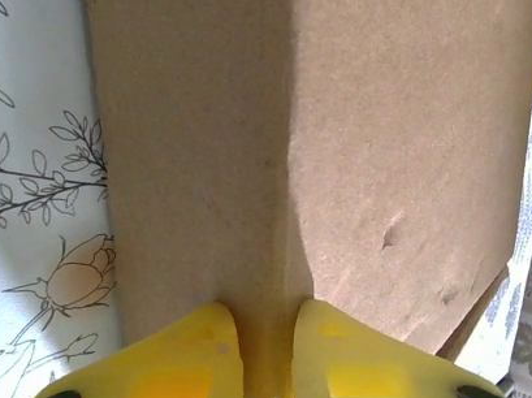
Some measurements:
What advance is still needed to bring the fingertips level with the paper box at [333, 68]? A rough figure will do. -> 0.01 m.
How far up or down in the gripper frame must the TCP shift to be aligned with the paper box at [333, 68]? A rough figure will do. -> 0.05 m up.
Estimate how far the paper box at [333, 68] sits to the left or right of the gripper tips. A rough figure will do. -> 0.01 m right.
